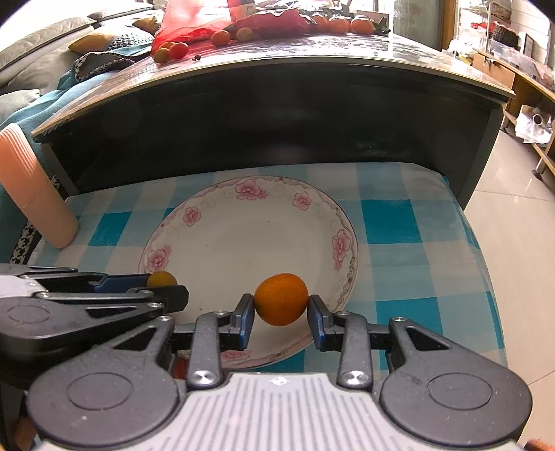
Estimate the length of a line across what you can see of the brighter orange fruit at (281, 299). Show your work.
Physical size ≈ 2.8 cm
Endpoints: (273, 275), (290, 324)
Size in pixels = √((290 − 273)² + (324 − 275)²) = 52 px
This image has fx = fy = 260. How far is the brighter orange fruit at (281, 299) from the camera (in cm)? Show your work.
Depth = focal length × physical size / size in pixels = 260 × 2.8 / 52 = 14.0 cm
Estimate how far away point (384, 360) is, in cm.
16.3
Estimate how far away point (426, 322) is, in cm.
17.6
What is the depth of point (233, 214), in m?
0.257
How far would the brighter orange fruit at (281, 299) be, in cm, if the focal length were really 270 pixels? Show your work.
Depth = focal length × physical size / size in pixels = 270 × 2.8 / 52 = 14.5 cm
